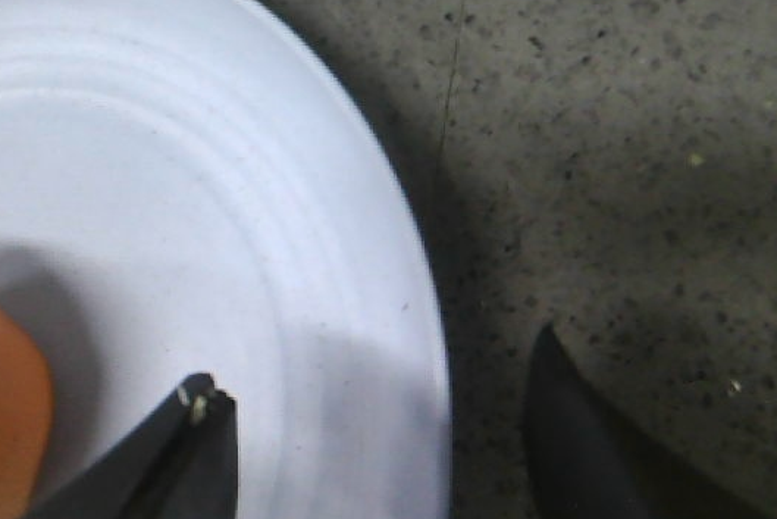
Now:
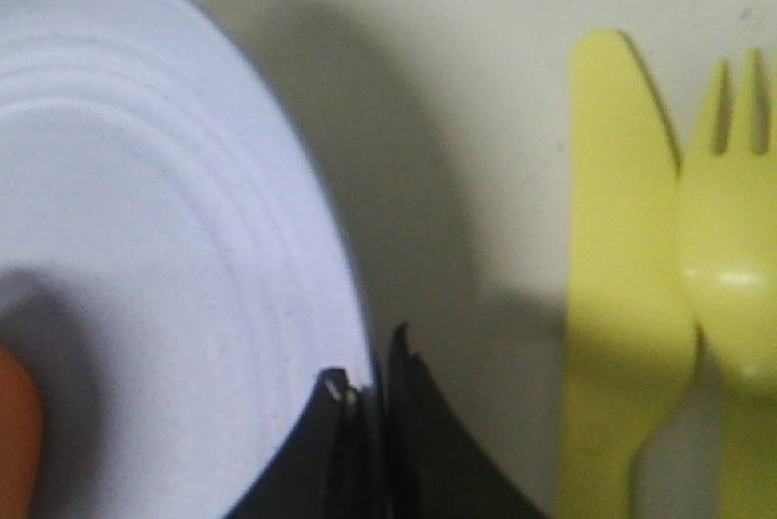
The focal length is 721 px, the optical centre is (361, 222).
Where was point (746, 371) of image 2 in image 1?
out of view
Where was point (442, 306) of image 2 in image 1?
out of view
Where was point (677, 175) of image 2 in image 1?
out of view
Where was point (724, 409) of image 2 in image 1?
out of view
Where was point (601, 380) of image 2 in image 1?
out of view
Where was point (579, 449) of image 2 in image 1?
out of view
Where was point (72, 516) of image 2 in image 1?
out of view
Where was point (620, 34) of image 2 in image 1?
out of view
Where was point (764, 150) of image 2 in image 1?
out of view
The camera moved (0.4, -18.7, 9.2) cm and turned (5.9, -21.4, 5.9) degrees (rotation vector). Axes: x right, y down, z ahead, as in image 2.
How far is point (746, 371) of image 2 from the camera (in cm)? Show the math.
In image 1: out of view, so can't triangulate
Depth by eye: about 11.4 cm
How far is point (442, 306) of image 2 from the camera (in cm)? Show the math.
In image 1: out of view, so can't triangulate
Depth by eye: about 15.2 cm
